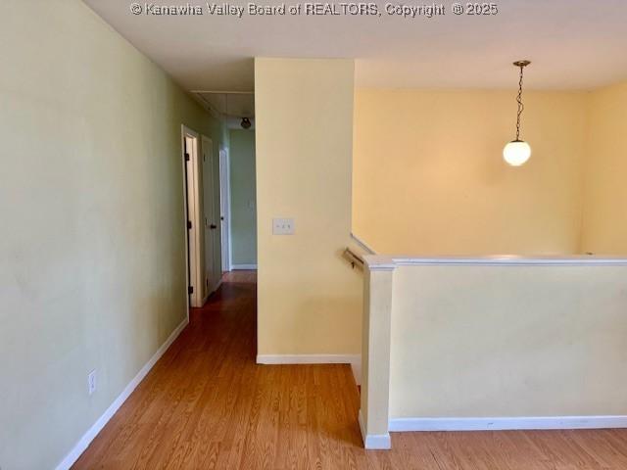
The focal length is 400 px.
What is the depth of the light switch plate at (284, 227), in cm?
302.3
